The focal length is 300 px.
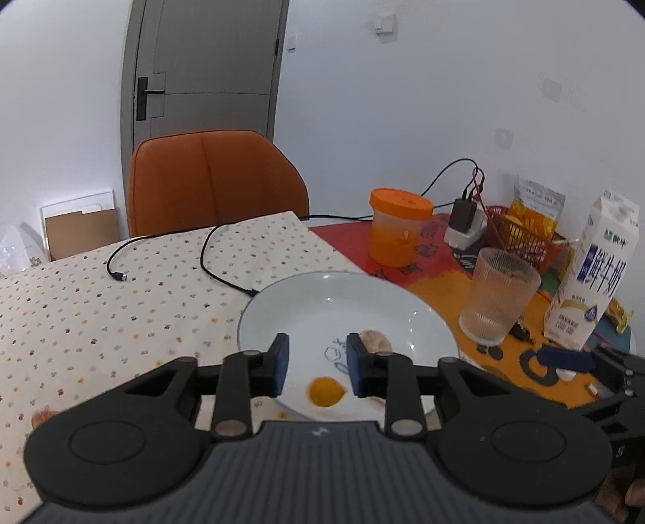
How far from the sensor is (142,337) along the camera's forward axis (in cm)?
27.1

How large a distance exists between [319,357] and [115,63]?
5.448 feet

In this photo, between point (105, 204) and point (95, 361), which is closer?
point (95, 361)

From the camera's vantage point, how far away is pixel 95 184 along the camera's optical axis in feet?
4.023

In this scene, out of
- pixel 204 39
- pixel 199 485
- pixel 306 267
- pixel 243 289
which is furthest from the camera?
pixel 204 39

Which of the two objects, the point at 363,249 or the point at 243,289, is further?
the point at 363,249

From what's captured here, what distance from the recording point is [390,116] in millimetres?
955

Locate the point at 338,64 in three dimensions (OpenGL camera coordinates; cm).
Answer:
(8.4, 88.8, -108.3)

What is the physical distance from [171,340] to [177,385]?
9.14 inches

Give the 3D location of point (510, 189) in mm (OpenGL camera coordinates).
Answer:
(510, 213, -662)

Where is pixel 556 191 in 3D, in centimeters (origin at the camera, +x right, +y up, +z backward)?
(58.4, 19.2, -54.8)

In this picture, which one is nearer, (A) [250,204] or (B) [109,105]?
(A) [250,204]

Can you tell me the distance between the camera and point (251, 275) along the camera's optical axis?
15.66 inches

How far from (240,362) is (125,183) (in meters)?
1.665

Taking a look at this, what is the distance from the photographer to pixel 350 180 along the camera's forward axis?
121.2cm

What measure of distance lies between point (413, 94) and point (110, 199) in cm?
151.5

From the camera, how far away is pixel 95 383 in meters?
0.207

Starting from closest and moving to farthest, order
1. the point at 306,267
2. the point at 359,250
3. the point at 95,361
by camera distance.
1. the point at 95,361
2. the point at 306,267
3. the point at 359,250

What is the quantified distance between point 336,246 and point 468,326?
0.261 metres

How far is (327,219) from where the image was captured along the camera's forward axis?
63.9 centimetres

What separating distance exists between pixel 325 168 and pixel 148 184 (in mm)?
969

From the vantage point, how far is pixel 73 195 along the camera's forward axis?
1.164 m

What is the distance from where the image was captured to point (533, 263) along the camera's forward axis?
0.532 m
